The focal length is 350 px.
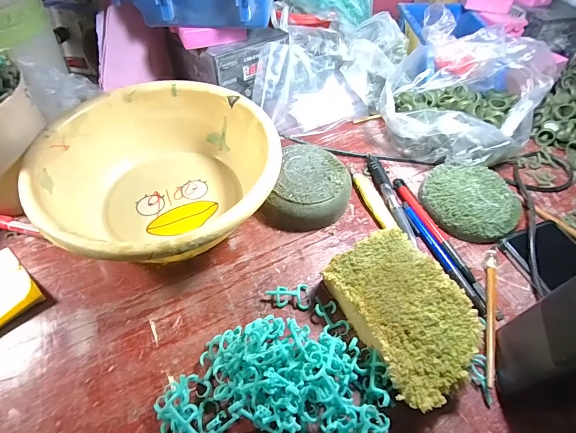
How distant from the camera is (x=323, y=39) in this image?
50.0 cm

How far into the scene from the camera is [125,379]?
0.27 metres

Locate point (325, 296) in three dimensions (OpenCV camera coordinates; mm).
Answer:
(36, 75, 325)

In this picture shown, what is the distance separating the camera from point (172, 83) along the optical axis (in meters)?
0.39

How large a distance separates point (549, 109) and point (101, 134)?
0.60 meters

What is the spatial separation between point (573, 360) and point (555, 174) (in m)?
0.32

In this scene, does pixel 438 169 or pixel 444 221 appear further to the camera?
pixel 438 169

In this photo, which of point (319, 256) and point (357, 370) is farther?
point (319, 256)

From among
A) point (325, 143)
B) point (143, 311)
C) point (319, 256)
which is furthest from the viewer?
point (325, 143)

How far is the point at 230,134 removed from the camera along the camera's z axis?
0.41 metres

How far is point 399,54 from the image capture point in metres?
0.52

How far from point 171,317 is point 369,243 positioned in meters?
0.19

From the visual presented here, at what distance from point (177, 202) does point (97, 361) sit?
17.1 cm

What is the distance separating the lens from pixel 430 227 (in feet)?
1.22

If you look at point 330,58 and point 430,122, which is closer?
point 430,122

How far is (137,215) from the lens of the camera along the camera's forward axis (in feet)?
1.21

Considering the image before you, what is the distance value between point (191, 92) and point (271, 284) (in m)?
0.24

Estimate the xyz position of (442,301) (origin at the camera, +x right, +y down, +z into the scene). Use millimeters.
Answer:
(128, 71, 288)

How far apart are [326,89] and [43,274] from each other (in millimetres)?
415

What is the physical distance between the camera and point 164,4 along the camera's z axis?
380 mm

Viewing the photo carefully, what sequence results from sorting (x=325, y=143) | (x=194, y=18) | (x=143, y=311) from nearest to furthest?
(x=143, y=311)
(x=194, y=18)
(x=325, y=143)

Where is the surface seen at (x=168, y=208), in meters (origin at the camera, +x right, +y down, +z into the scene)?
(-0.131, -0.009, 0.379)

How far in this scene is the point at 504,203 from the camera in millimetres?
379
